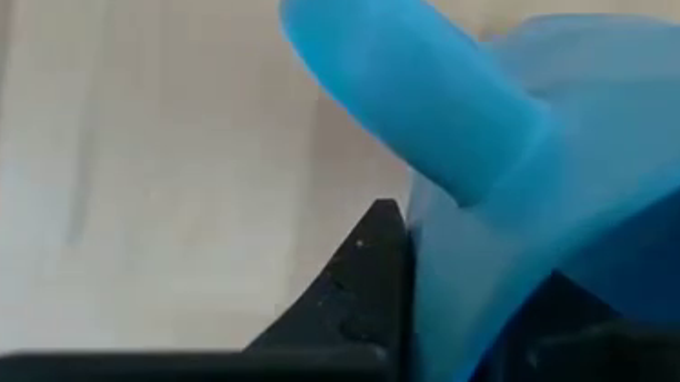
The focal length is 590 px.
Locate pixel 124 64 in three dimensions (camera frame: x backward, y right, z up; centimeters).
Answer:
(-17.7, -6.5, 3.8)

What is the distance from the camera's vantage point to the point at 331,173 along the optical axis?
190mm

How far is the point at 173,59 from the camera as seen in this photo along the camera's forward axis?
17.8cm

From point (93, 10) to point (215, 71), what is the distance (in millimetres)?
40

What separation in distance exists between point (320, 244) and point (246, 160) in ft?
0.12

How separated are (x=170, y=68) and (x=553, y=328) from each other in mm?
146

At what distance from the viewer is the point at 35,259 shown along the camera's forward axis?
0.19 m

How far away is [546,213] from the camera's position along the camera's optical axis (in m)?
0.06

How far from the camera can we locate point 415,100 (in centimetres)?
6.3

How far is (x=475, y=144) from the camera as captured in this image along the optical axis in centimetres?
6.6

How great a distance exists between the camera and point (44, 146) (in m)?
0.18

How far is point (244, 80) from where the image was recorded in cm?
18.1

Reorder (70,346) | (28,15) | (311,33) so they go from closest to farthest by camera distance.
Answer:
(311,33) → (28,15) → (70,346)

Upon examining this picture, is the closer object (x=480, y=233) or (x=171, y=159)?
(x=480, y=233)

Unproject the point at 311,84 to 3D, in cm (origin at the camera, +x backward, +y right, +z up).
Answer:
(-18.3, -0.9, 3.3)

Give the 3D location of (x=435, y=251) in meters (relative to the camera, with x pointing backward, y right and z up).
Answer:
(-0.082, 0.013, -0.008)

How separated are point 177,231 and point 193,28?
2.53 inches

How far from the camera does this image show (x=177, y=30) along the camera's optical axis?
17.6cm

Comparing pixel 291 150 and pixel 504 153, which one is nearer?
pixel 504 153

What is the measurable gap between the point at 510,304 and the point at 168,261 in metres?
0.15

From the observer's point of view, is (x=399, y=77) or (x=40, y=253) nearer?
(x=399, y=77)

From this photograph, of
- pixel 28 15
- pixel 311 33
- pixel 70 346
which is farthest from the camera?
pixel 70 346
